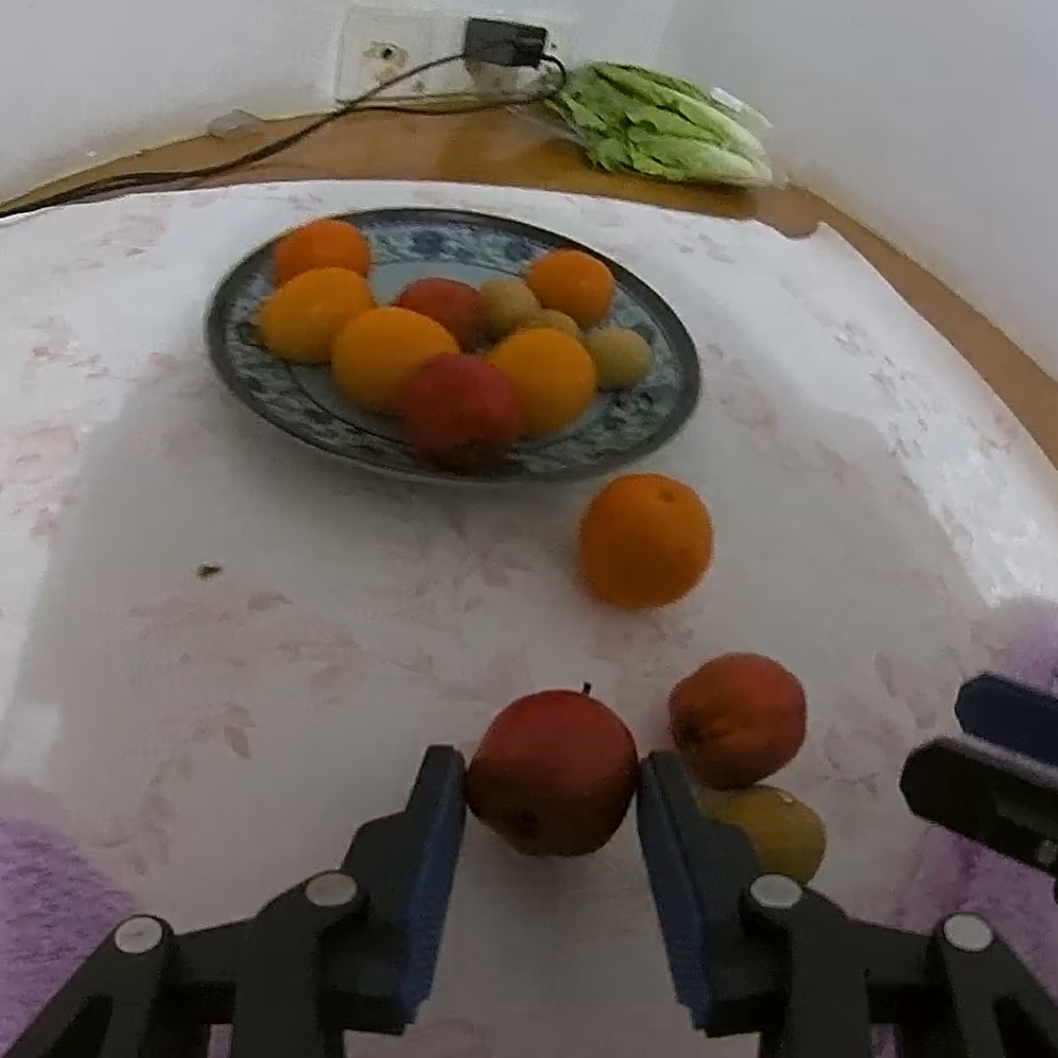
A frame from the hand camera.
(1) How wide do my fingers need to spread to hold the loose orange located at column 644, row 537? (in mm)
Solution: 35
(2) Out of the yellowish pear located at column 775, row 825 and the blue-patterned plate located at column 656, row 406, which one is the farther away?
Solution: blue-patterned plate
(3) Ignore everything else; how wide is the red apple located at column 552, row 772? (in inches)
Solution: 1.2
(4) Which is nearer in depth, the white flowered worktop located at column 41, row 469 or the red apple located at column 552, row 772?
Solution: red apple
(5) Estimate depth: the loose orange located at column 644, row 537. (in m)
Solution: 0.157
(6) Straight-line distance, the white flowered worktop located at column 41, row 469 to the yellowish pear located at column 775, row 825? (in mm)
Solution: 223
